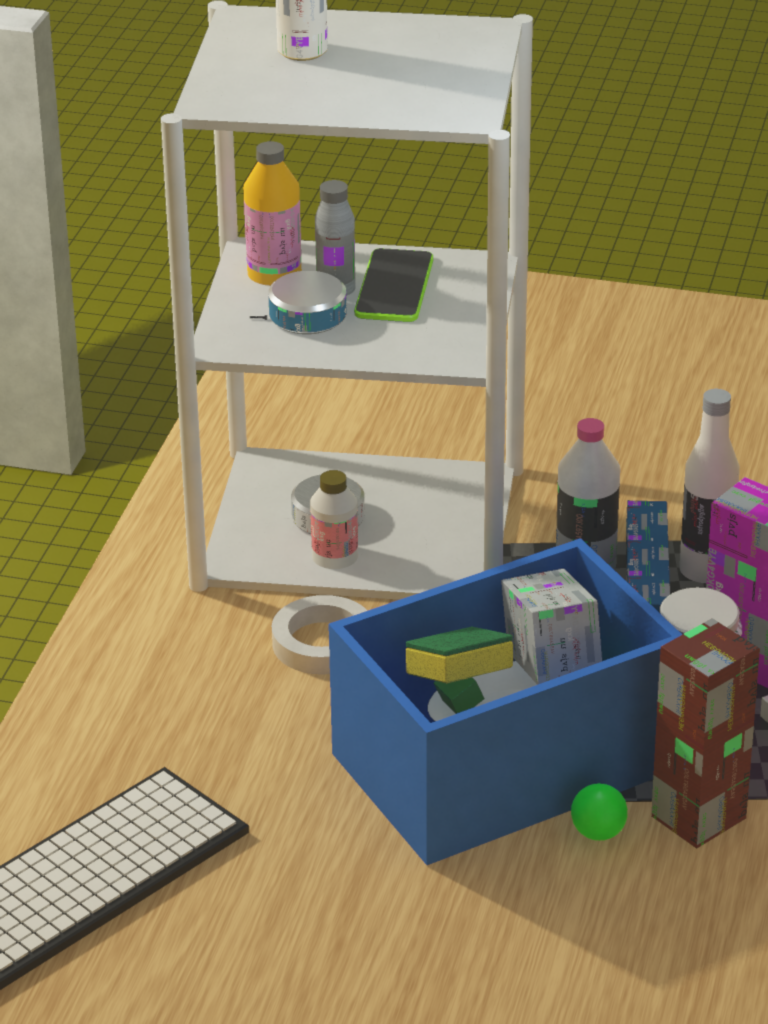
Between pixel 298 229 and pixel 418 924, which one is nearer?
pixel 418 924

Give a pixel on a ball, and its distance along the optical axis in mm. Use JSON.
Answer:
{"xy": [599, 812], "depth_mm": 2872}

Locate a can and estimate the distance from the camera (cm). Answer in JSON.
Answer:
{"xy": [307, 302], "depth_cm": 312.5}

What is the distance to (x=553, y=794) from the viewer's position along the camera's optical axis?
114.87 inches

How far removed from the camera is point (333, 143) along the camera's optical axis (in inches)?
214.49

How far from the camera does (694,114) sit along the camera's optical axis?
553.0cm

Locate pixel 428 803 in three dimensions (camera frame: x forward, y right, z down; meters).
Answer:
(2.833, 0.044, 0.285)

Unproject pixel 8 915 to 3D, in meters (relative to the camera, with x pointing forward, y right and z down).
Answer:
(2.802, -0.364, 0.391)

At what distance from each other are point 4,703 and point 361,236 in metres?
1.413

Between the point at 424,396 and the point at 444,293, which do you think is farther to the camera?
the point at 424,396

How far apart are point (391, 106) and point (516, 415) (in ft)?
1.825

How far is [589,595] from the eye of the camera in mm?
2923

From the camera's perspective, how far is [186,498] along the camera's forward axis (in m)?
3.189

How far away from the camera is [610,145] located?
213.77 inches

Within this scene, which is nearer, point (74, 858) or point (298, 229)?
point (74, 858)

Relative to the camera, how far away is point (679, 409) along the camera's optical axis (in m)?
3.561

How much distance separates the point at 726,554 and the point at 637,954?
0.486 m

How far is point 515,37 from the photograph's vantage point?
3.077 meters

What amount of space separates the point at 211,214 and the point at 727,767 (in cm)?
257.6
